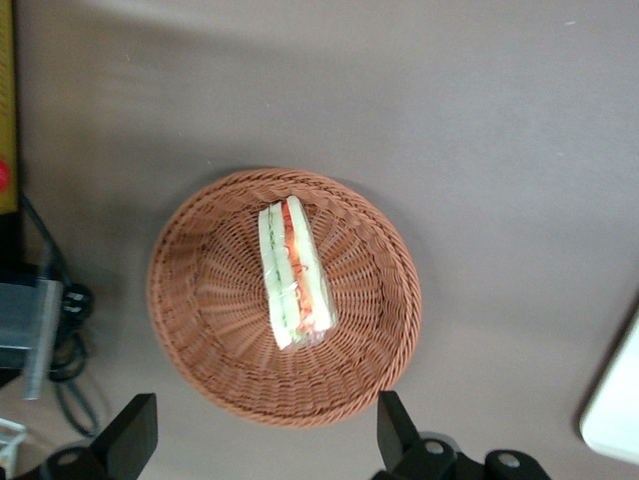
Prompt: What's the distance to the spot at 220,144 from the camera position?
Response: 0.423 m

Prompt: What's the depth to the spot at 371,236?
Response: 0.397 m

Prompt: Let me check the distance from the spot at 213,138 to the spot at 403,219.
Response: 0.226 m

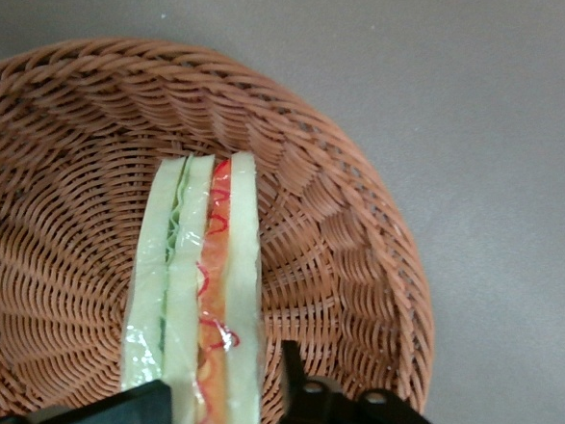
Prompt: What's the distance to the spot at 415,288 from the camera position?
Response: 0.167 m

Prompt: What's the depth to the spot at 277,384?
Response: 0.222 m

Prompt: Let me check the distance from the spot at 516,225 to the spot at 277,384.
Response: 0.168 m

